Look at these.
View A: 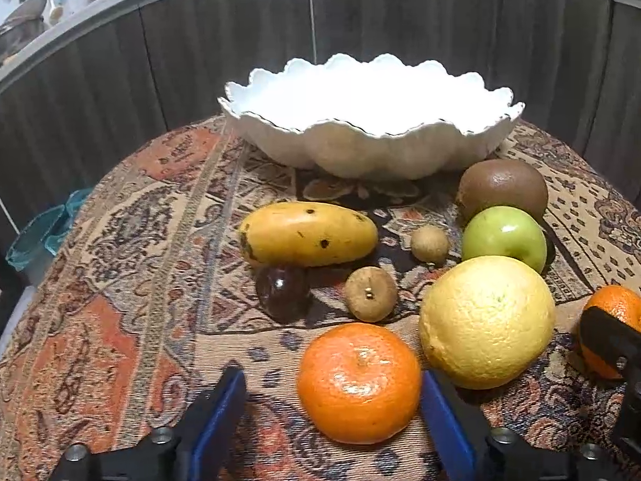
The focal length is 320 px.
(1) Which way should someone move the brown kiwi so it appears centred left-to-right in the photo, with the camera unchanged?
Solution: left
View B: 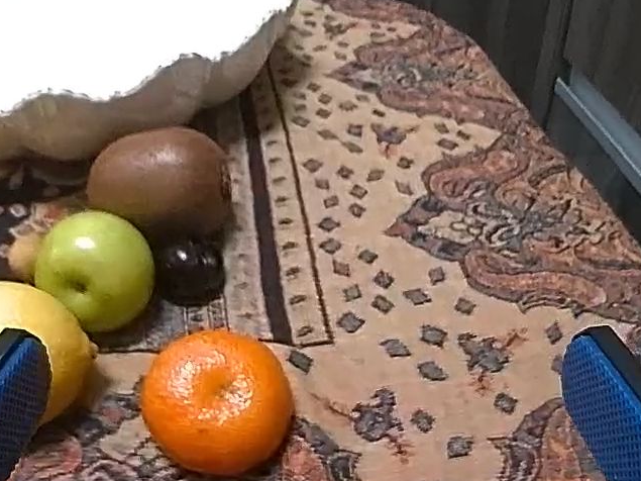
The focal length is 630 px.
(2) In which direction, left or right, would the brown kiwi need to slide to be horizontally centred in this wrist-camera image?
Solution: right
